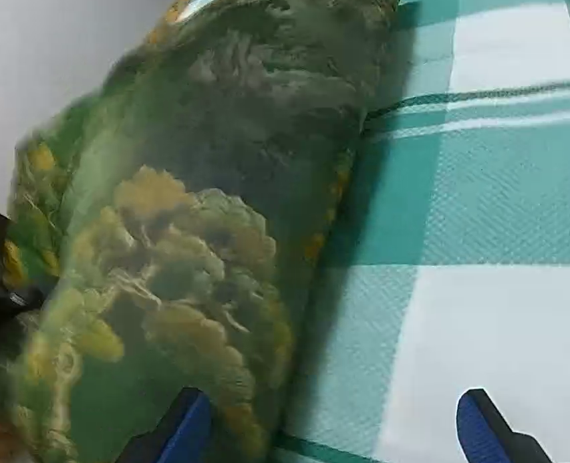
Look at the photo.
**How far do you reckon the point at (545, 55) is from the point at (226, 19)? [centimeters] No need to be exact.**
16 centimeters

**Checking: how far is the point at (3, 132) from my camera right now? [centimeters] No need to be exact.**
150 centimeters

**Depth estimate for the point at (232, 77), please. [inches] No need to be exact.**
7 inches

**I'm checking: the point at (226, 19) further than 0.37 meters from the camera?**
no

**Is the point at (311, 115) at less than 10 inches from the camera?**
yes

